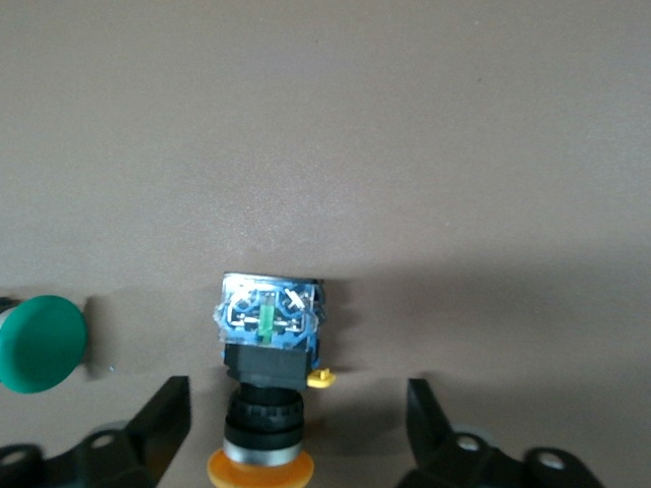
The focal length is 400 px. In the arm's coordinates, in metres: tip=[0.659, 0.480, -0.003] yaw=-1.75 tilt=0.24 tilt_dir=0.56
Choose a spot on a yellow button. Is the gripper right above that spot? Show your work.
Yellow button: at (265, 391)
Spot straight below the gripper: (302, 388)
Error right in the picture ≈ -0.006 m
Error up in the picture ≈ 0.007 m
Picture right, in the arm's axes = (cos(yaw), sin(yaw)) = (cos(-1.75), sin(-1.75)) = (-0.178, -0.984)
Picture up, in the arm's axes = (-sin(yaw), cos(yaw)) = (0.984, -0.178)
Move = error right × picture right + error up × picture up = -0.006 × (-0.178, -0.984) + 0.007 × (0.984, -0.178) = (0.008, 0.005) m
Goal = tip + move = (0.659, 0.480) + (0.008, 0.005) = (0.667, 0.485) m
Distance to move = √(0.008² + 0.005²) = 0.009 m
Lined up (within 0.02 m)? 0.009 < 0.02, so yes
